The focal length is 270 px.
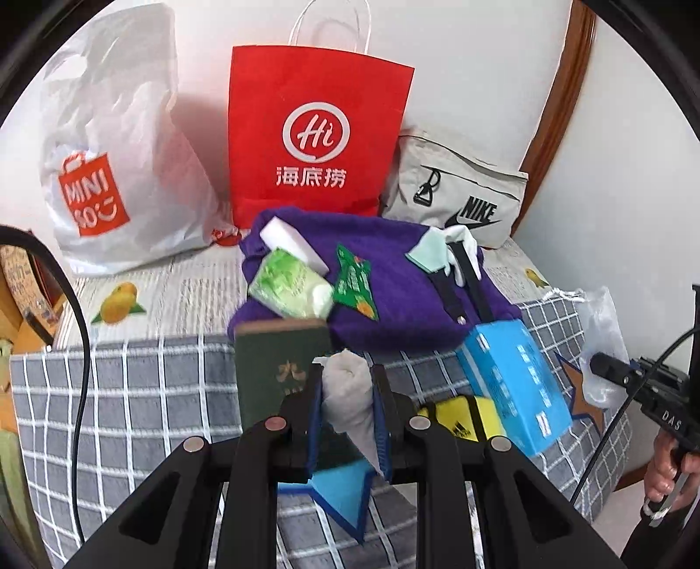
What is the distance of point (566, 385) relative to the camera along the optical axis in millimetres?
301

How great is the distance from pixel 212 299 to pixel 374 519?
0.285 m

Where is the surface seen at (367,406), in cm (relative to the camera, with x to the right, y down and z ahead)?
(0.9, 4.1, 10.3)

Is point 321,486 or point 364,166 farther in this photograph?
point 364,166

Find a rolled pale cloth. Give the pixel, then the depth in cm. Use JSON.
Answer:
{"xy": [350, 398], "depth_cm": 10.0}

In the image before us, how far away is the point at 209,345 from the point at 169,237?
0.517 feet

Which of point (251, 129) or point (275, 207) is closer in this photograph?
point (251, 129)

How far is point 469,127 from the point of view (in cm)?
46.3

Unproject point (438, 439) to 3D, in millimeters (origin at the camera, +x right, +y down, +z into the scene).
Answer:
(26, 38, 66)

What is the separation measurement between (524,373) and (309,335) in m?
0.224

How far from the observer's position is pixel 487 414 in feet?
0.756

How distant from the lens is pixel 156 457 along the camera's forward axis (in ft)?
0.533

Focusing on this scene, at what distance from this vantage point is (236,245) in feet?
1.165

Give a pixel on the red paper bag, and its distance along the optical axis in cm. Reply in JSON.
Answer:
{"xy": [315, 135], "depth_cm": 29.3}

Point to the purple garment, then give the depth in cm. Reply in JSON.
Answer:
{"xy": [393, 280], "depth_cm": 36.0}

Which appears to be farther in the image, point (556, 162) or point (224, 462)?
point (556, 162)

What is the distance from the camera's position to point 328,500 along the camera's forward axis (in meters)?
0.181

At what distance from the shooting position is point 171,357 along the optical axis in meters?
0.214

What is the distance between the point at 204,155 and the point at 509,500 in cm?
53.2

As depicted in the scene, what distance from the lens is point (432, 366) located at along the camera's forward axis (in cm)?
28.8
